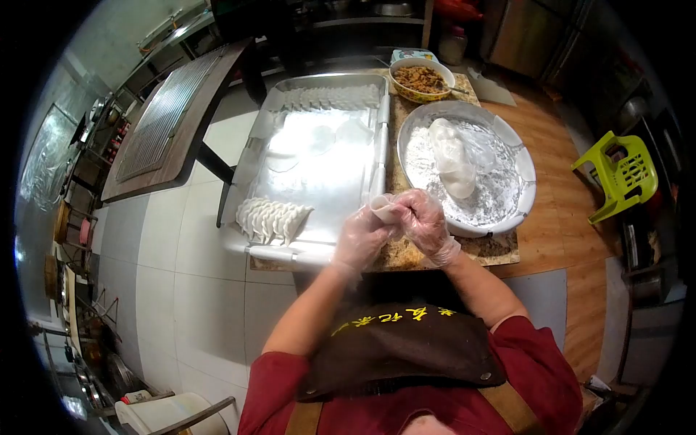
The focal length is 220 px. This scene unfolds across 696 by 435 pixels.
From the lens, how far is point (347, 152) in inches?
22.26

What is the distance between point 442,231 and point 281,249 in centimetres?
33.9

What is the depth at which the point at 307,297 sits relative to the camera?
1.113 feet

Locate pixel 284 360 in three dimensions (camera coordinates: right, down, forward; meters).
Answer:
(-0.101, 0.192, 0.269)

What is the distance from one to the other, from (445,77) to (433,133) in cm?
25.7

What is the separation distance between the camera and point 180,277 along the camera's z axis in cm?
102.3

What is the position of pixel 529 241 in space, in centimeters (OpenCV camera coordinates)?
(94.1, 7.6, 92.1)

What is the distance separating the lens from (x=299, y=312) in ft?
1.090

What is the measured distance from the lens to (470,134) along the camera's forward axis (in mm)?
531

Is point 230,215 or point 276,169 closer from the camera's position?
point 230,215

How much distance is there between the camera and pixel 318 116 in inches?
24.29

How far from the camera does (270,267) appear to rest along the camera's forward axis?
51.2cm

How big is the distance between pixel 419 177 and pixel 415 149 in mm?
77

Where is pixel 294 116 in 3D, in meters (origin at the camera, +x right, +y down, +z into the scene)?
(-0.189, -0.353, 0.627)

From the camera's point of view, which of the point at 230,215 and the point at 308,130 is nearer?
the point at 230,215

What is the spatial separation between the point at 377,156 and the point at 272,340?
1.545ft

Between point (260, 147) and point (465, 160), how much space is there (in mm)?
567

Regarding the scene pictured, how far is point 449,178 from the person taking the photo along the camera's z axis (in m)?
0.480

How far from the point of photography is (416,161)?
1.668 feet

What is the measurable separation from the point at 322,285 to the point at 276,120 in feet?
1.744
